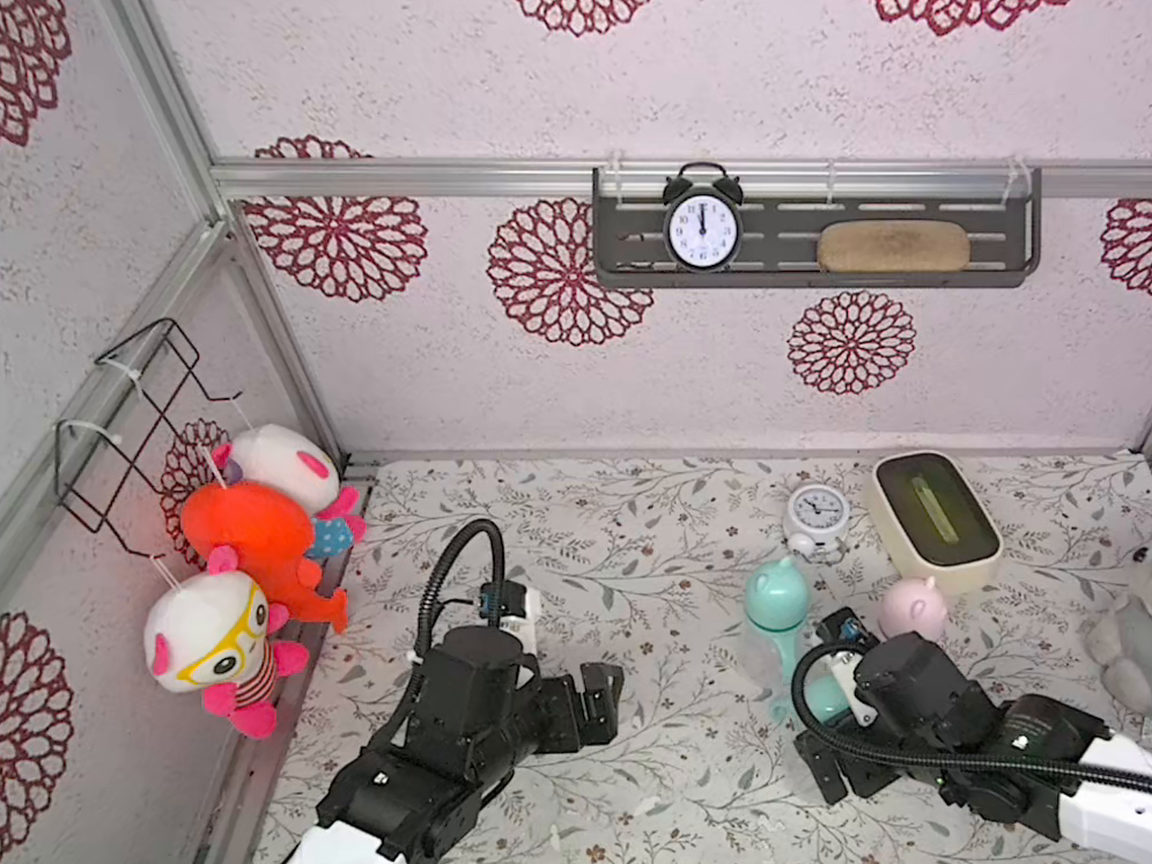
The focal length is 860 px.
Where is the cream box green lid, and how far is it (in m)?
(928, 521), 1.088 m
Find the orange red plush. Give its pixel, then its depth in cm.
(266, 534), 92.4 cm
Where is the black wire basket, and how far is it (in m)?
(116, 459), 0.770 m
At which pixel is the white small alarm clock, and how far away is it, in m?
(818, 512), 1.128 m
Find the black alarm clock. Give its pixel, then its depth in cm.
(701, 202), 91.1 cm
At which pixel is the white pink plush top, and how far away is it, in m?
(261, 451), 0.957 m
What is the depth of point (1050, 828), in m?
0.552
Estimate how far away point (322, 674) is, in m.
1.014
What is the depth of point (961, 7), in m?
0.832
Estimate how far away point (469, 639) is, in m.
0.615
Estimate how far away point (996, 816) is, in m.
0.565
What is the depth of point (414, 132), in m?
0.923
